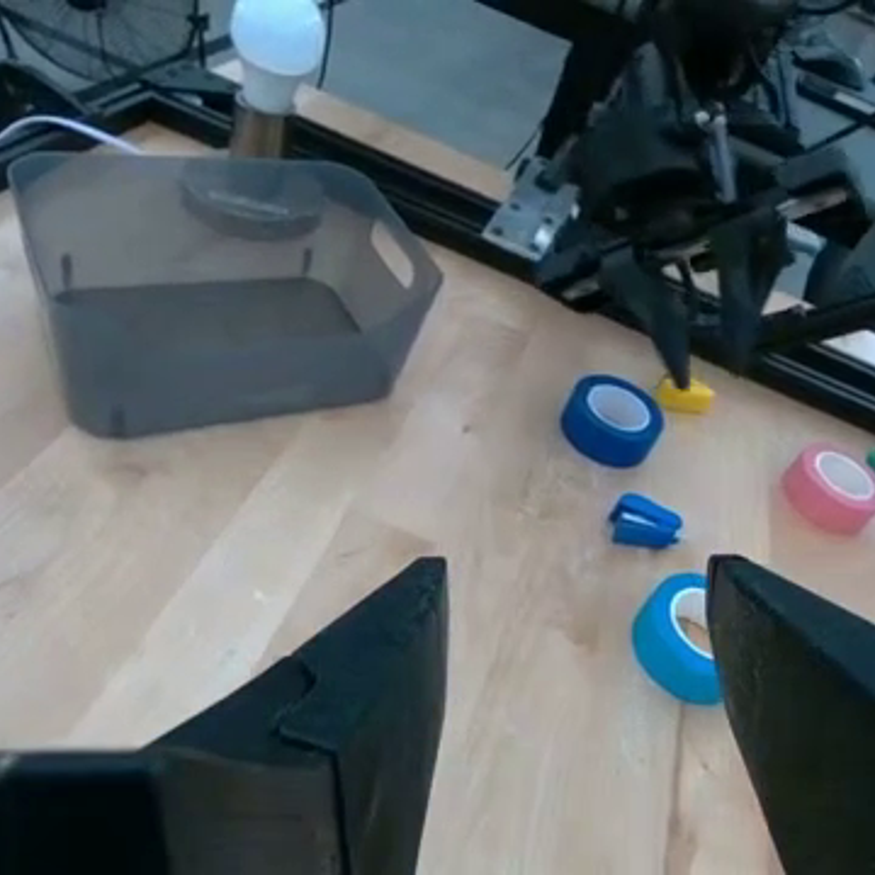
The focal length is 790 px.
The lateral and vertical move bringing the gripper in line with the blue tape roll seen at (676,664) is 3 in to the right and 7 in down.
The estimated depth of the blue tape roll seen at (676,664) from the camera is 15 in.
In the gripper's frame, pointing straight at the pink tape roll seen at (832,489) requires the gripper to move down.
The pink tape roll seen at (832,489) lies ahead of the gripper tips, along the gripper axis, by 14 in.
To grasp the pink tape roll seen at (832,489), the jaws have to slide right.
